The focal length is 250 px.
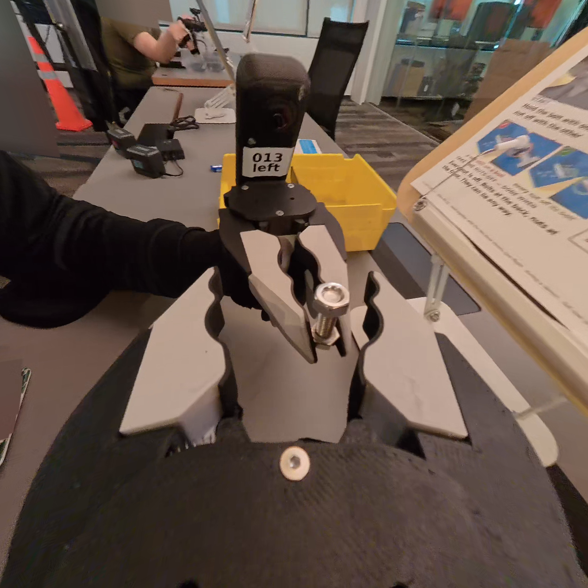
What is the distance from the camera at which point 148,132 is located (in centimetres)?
87.7

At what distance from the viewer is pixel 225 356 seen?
0.079 meters

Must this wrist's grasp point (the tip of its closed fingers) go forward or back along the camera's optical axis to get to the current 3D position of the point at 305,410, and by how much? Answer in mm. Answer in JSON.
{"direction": "forward", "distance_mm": 122}

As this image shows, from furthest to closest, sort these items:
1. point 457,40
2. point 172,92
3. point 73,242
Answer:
1. point 457,40
2. point 172,92
3. point 73,242

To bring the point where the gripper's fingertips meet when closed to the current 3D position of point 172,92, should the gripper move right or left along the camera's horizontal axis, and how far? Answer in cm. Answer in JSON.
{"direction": "left", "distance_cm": 64.7}

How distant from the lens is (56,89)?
2544mm

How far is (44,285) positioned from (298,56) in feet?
17.118

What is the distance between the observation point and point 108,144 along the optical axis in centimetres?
259.0

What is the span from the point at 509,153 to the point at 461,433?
0.876 feet

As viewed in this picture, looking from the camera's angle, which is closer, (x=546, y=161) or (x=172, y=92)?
(x=546, y=161)

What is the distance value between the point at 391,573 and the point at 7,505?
0.338 meters

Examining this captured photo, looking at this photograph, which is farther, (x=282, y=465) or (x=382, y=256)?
(x=382, y=256)

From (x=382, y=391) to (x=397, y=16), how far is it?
5.691 m

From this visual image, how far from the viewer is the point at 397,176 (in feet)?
7.873

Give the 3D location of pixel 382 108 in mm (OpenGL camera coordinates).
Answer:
(1535, 3193, -4255)

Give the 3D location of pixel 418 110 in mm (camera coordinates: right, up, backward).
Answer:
(2094, 3084, -4150)

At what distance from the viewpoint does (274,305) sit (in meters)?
0.146

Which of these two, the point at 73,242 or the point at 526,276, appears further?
the point at 73,242

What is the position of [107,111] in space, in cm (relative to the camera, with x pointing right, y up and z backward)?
(-125.4, 122.6, -165.5)

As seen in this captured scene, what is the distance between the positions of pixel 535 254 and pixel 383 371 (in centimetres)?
18.1

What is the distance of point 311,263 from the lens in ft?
0.584

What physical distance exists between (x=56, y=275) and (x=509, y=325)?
48.7 centimetres

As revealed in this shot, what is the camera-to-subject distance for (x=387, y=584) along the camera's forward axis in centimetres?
3.7

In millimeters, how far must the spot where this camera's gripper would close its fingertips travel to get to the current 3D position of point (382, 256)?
361

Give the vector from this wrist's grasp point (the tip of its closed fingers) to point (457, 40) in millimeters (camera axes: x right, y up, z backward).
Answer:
(2495, 3868, -3622)

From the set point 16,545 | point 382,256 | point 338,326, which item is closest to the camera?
point 16,545

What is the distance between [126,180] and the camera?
0.628 meters
